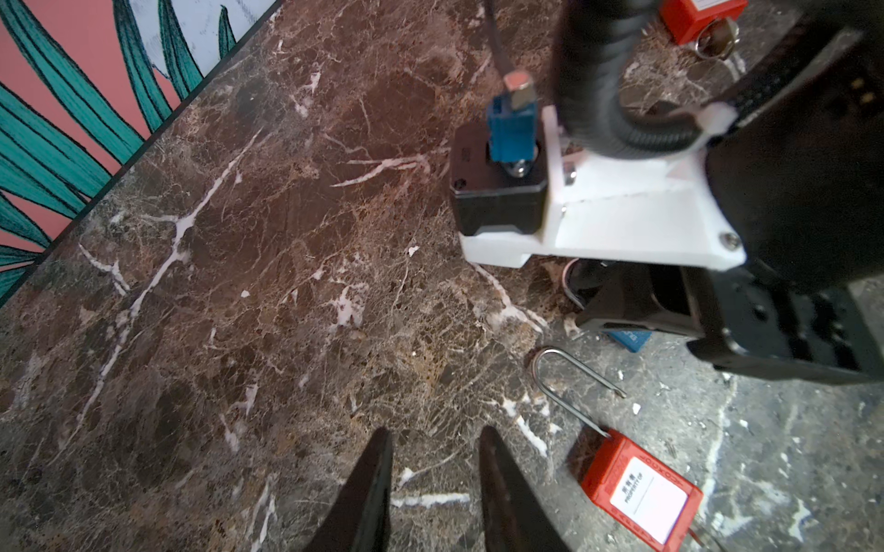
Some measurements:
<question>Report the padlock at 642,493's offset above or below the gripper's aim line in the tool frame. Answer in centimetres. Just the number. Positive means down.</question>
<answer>9</answer>
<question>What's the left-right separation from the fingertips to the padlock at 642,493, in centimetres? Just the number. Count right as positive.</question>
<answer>12</answer>
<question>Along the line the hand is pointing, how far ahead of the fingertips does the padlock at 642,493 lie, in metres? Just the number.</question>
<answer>0.04</answer>
